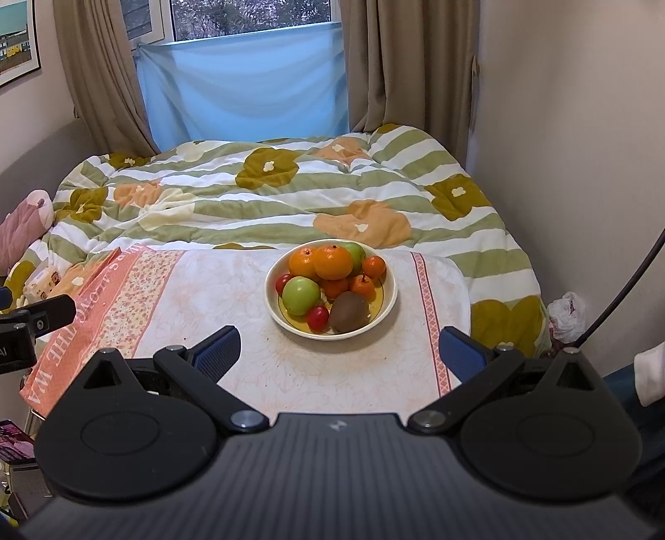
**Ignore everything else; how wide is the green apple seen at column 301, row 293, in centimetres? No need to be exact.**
I'd put it at 5 centimetres.

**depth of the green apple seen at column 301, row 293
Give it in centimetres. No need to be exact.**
I'd estimate 42 centimetres.

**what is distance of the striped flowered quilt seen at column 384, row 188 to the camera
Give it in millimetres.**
Looks like 984 millimetres.

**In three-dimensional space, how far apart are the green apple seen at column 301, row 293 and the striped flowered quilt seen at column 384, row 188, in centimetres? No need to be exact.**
Around 66 centimetres, point to point.

